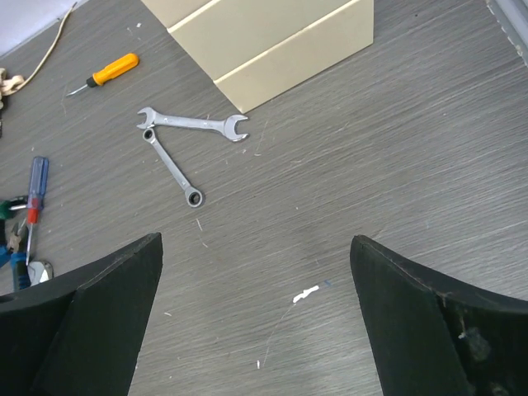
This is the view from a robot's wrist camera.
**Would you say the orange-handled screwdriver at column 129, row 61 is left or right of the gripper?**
Left.

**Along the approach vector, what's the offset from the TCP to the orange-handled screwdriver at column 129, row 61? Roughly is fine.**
37 cm.

